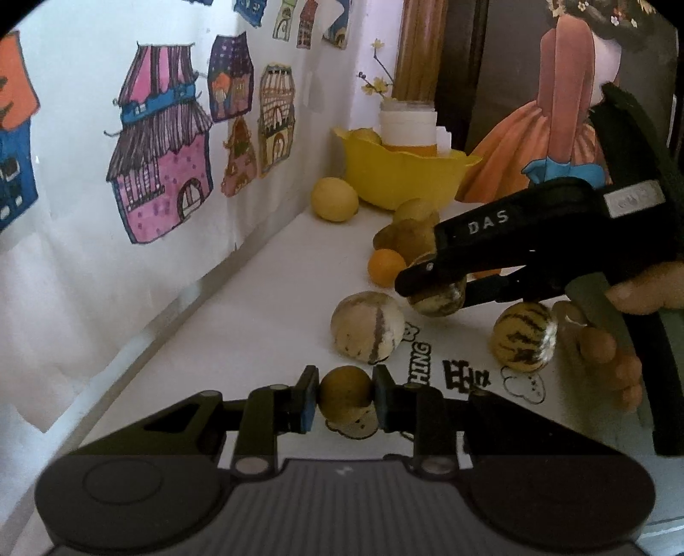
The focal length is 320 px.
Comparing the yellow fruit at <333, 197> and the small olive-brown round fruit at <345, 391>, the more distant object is the yellow fruit.
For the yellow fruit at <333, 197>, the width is 0.06 m.
